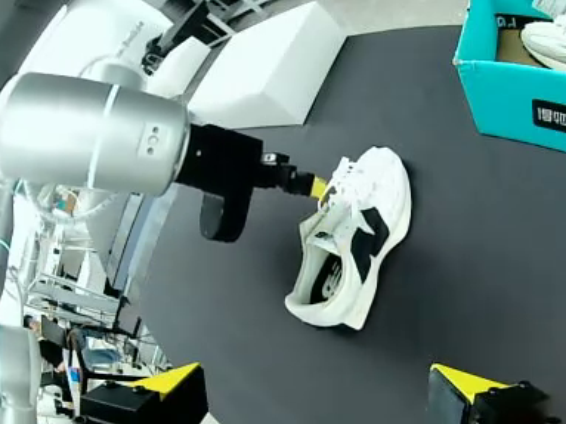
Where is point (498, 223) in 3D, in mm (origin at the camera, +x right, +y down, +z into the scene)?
(287, 7, 344)

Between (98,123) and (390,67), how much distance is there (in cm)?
57.7

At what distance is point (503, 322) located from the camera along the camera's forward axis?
0.295 meters

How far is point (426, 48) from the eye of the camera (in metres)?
0.545

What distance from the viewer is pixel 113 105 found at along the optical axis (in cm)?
22.1

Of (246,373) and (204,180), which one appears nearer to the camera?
(204,180)

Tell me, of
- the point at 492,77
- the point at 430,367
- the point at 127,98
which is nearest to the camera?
the point at 127,98

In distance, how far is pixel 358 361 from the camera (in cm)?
40.7

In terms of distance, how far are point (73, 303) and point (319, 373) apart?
7.006 ft

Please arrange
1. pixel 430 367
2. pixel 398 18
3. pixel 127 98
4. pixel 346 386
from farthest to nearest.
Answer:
1. pixel 398 18
2. pixel 346 386
3. pixel 430 367
4. pixel 127 98

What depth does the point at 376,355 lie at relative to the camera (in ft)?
1.289

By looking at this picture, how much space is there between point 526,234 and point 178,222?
907mm

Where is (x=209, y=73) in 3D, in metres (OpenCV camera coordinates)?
(-0.234, -0.433, 0.877)

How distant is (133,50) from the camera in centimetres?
355.7

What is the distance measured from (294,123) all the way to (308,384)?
55.1 cm

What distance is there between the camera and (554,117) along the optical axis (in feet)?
0.874

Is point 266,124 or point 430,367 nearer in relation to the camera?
point 430,367

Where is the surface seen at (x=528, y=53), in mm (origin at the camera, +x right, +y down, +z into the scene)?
(419, -310, 374)

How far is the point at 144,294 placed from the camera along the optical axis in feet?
3.175

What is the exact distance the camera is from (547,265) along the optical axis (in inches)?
11.02

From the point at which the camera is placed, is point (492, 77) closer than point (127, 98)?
No

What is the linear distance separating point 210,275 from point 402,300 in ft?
1.558

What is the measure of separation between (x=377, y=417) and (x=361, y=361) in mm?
89
